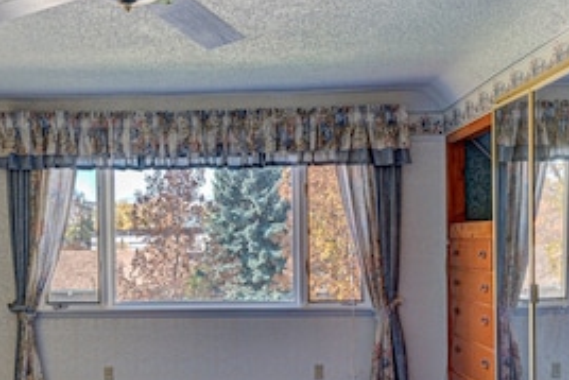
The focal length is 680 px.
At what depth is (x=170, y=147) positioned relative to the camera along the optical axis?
502 centimetres

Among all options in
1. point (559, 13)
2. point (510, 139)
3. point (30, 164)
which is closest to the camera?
point (559, 13)

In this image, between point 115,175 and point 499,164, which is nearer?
point 499,164

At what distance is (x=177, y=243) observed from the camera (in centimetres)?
518

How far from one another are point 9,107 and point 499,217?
356 cm

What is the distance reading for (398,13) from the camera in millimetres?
3450

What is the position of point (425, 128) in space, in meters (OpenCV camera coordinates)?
(1.03, -0.45, 5.27)

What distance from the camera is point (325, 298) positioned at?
5.20 meters

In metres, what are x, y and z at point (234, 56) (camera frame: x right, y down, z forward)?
(-0.31, -0.78, 4.09)

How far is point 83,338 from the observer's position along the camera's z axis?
16.4 ft

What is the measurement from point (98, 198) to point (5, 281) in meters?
0.95

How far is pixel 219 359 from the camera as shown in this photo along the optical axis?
16.6ft

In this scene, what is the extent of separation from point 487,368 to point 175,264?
7.65 ft

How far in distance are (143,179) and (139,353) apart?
1330mm

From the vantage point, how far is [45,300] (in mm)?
5037

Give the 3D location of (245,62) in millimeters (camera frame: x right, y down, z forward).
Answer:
(-255, -774, 4242)

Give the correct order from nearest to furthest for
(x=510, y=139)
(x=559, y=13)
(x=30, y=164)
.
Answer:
1. (x=559, y=13)
2. (x=510, y=139)
3. (x=30, y=164)

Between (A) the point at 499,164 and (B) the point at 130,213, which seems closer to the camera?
(A) the point at 499,164

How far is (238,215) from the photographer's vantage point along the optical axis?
205 inches

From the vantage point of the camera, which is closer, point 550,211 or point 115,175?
point 550,211

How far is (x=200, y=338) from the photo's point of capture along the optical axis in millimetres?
5063

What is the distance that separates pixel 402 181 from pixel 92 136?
233 centimetres

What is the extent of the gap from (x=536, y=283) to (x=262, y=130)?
89.2 inches
